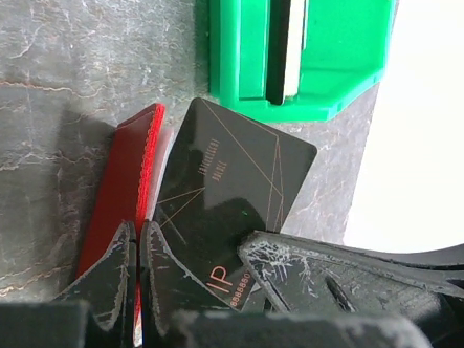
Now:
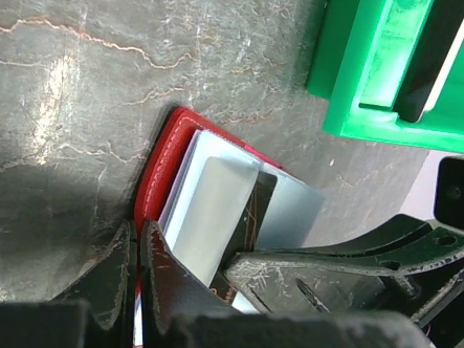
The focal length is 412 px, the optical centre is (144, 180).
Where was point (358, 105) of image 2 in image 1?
[238, 99]
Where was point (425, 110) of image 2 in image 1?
[286, 95]
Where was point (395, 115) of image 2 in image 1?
[267, 102]
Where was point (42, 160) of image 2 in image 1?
[17, 166]
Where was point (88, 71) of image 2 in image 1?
[36, 107]
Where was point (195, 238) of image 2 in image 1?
hidden
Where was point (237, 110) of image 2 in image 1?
hidden
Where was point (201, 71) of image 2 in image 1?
[116, 95]
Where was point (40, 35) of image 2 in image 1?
[3, 90]
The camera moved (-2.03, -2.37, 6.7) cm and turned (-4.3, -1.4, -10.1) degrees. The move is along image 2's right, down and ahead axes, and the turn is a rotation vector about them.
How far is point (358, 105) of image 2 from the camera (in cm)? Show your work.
In image 1: (238, 99)
Lens distortion: small
Without the rotation = (238, 99) rotated by (4.3, 1.4, 10.1) degrees = (266, 85)
Parallax in x = 266 − 358 = -92 px
Pixels from centre = 266 − 144 = 122 px
Depth = (focal length × move right − pixels from centre × move ahead) ÷ parallax = (412 × (-2.03) − 122 × 6.7) ÷ (-92) = (-836.36 − 817.4) ÷ (-92) = -1653.76 ÷ (-92) = 18.0 cm
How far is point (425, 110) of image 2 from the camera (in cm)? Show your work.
In image 1: (286, 95)
Lens distortion: small
Without the rotation = (286, 95) rotated by (4.3, 1.4, 10.1) degrees = (316, 89)
Parallax in x = 316 − 425 = -109 px
Pixels from centre = 316 − 144 = 172 px
Depth = (focal length × move right − pixels from centre × move ahead) ÷ parallax = (412 × (-2.03) − 172 × 6.7) ÷ (-109) = (-836.36 − 1152.4) ÷ (-109) = -1988.76 ÷ (-109) = 18.2 cm
